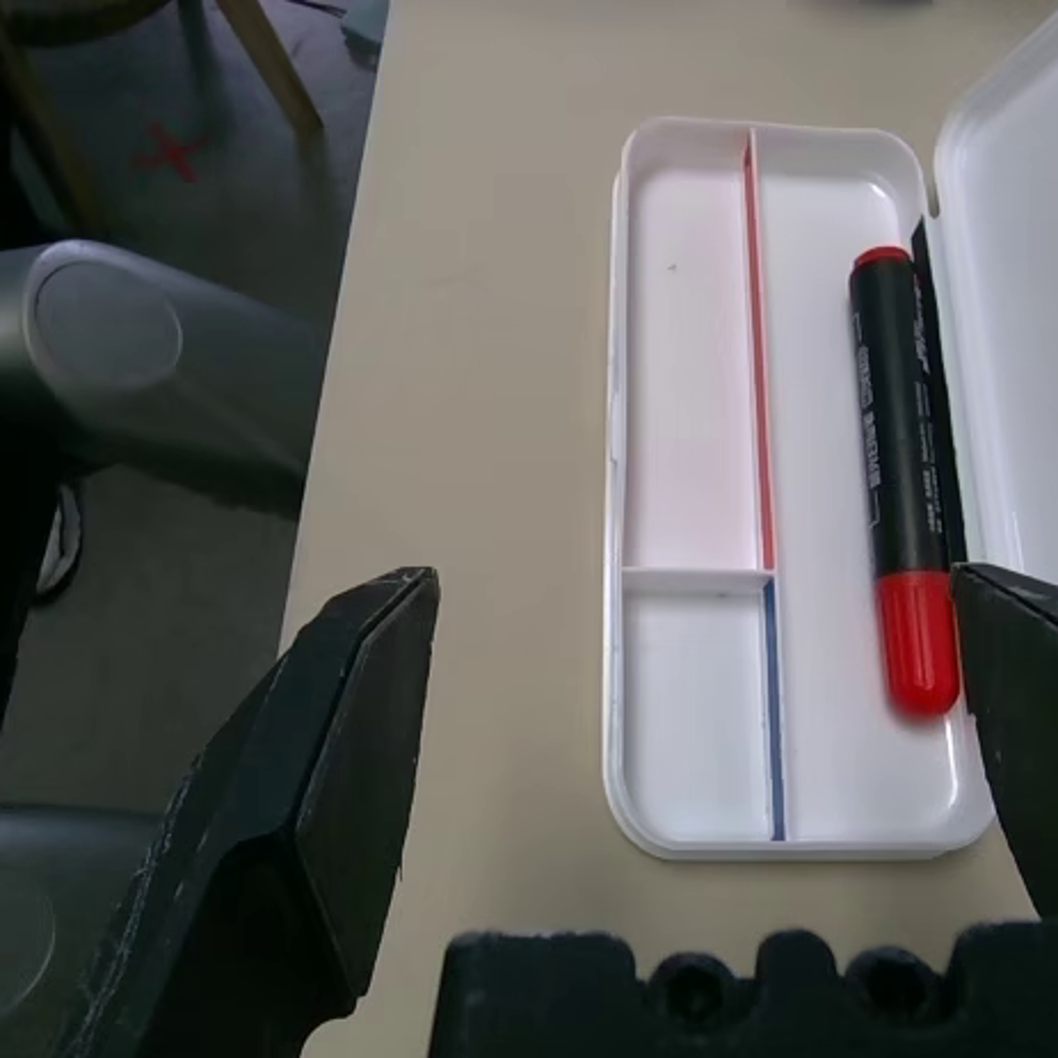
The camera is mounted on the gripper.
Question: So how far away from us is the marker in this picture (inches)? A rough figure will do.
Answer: about 9 in

